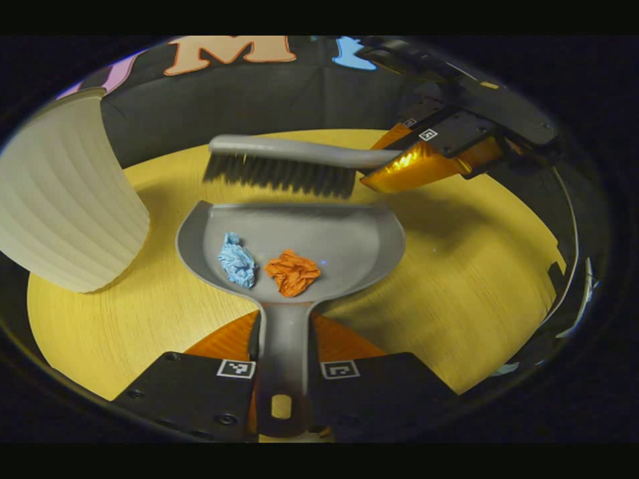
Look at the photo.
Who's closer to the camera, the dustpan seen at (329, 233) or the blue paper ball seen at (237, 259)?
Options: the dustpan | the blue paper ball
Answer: the blue paper ball
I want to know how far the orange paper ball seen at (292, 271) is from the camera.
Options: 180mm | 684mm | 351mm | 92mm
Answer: 180mm
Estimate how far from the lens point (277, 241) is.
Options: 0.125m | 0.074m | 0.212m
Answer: 0.212m
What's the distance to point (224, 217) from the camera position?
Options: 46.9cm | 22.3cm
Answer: 22.3cm
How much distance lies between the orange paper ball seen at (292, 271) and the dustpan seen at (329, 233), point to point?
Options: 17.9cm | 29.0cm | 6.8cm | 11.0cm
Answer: 6.8cm
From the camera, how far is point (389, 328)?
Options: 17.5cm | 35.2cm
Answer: 17.5cm
